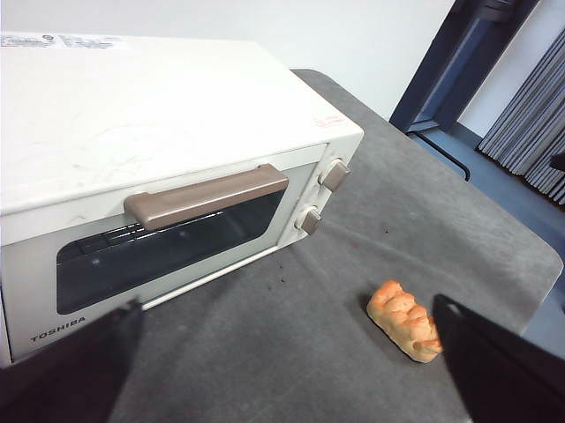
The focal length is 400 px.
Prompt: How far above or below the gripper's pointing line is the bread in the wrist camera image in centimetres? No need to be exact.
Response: down: 23

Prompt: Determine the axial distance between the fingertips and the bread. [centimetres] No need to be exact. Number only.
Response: 31

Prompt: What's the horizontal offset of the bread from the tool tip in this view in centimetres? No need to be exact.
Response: right: 14

